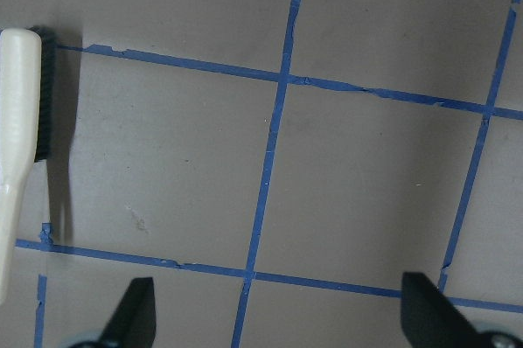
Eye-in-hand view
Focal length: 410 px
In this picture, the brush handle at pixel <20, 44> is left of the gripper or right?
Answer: left
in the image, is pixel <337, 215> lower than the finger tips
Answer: no
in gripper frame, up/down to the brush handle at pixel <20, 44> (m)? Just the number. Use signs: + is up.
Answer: +0.122
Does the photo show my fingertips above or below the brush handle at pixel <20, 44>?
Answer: below
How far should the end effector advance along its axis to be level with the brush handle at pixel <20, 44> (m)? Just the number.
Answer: 0.246
